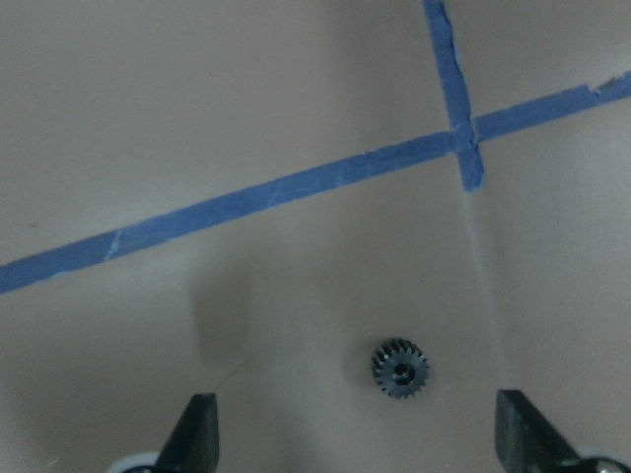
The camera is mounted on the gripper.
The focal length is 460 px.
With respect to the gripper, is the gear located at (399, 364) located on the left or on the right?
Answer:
right
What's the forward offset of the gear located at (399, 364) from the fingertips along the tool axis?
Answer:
about 0.023 m
